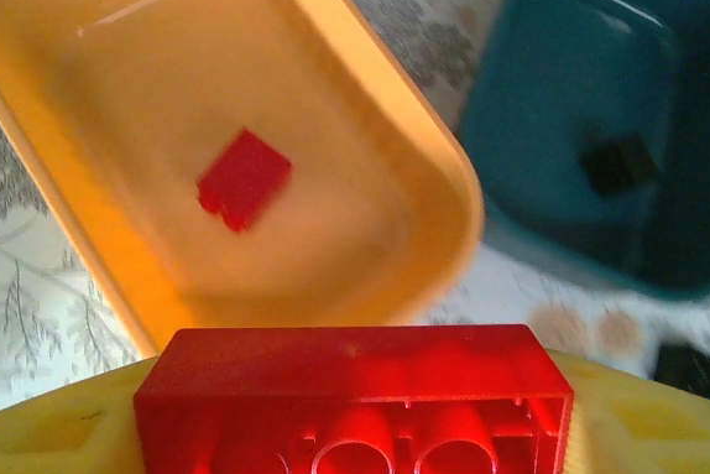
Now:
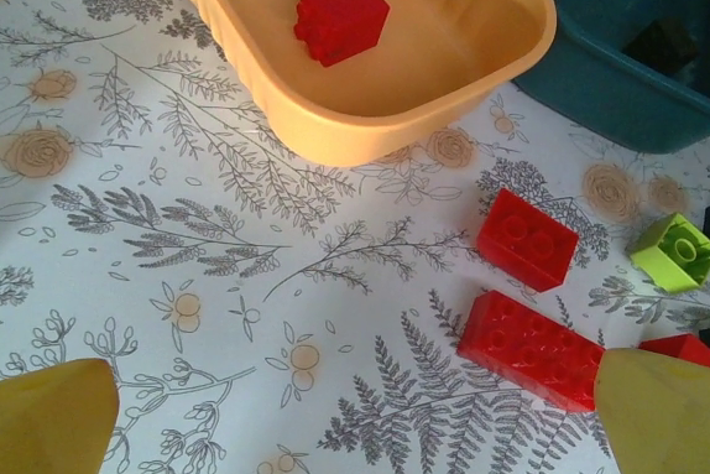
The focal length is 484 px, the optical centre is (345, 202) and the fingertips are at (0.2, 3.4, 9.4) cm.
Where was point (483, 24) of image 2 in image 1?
[416, 178]
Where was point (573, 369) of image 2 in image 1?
out of view
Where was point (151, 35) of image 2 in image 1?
[53, 228]
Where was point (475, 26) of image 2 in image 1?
[409, 177]
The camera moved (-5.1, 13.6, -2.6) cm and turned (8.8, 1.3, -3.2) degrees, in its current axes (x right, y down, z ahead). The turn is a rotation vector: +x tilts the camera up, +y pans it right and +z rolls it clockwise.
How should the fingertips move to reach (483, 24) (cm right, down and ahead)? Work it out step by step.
Same point in image 1: (416, 178)
Lens distortion: small
Corrected for the turn = (416, 178) rotated by (-8.8, -1.3, 3.2) degrees = (404, 256)
Shift in y = 256 − 24 = 232 px
Pixels from centre = 256 − 202 = 54 px
Depth = (focal length × move down − pixels from centre × move ahead) ÷ shift = (484 × 13.6 − 54 × (-2.6)) ÷ 232 = (6582.4 − (-140.4)) ÷ 232 = 6722.8 ÷ 232 = 29.0 cm
Right of the camera = (x − centre x) × depth ÷ focal length = (483 − 345) × 29.0 ÷ 484 = 8.3 cm
Down from the camera = (y − centre y) × depth ÷ focal length = (24 − 202) × 29.0 ÷ 484 = -10.7 cm
Offset = (right, down, depth) − fingertips = (8.3, -10.7, 29.0) − (0.2, 3.4, 9.4) = (8.1, -14.1, 19.6) cm
If I closed now, would that point be between the fingertips? no
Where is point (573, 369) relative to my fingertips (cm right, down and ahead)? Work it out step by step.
Same point in image 1: out of view, so can't triangulate
Estimated depth ≈ 22.3 cm
Right of the camera = (x − centre x) × depth ÷ focal length = (573 − 345) × 22.3 ÷ 484 = 10.5 cm
Down from the camera = (y − centre y) × depth ÷ focal length = (369 − 202) × 22.3 ÷ 484 = 7.7 cm
Offset = (right, down, depth) − fingertips = (10.5, 7.7, 22.3) − (0.2, 3.4, 9.4) = (10.3, 4.3, 12.9) cm
If I closed now, would that point be between the fingertips? no
